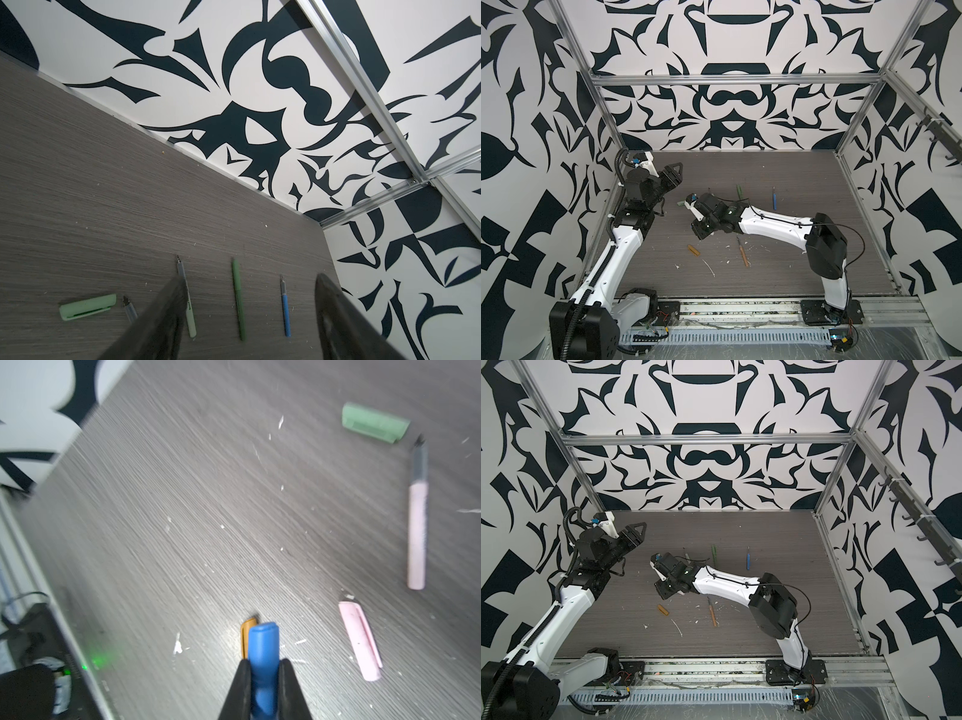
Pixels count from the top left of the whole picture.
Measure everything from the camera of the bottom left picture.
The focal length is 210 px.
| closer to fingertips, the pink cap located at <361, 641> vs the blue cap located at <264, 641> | blue cap |
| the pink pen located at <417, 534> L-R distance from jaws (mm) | right by 125 |
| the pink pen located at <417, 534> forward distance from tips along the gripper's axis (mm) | 94 |
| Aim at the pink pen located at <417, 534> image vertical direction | up |
